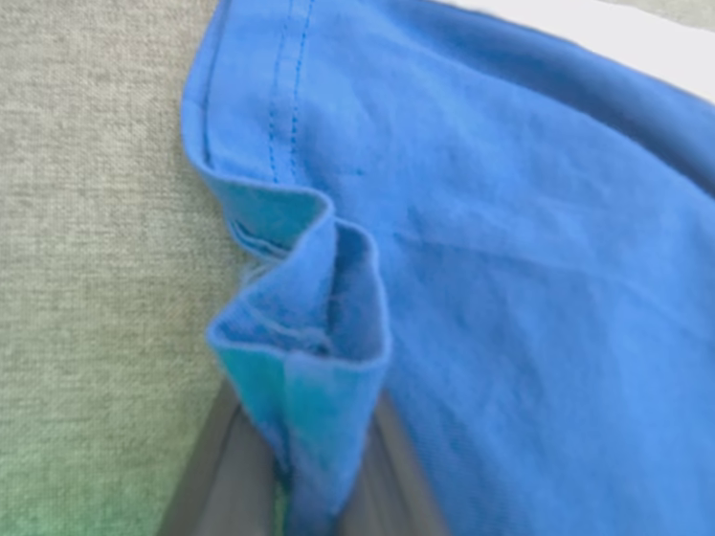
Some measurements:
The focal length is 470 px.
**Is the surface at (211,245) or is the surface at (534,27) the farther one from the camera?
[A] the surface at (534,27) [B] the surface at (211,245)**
[A]

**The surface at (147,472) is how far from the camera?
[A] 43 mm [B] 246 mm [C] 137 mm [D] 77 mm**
[D]

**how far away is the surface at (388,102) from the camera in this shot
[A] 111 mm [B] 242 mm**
[A]

